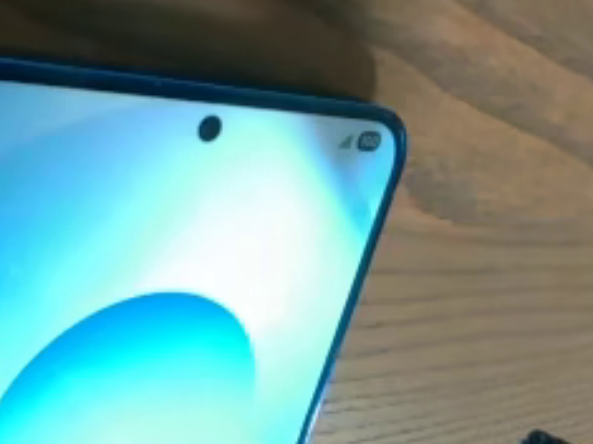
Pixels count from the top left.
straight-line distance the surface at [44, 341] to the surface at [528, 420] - 15.9 cm.
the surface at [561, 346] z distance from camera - 21.7 cm.
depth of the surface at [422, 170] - 14.7 cm.
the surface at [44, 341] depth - 9.6 cm.
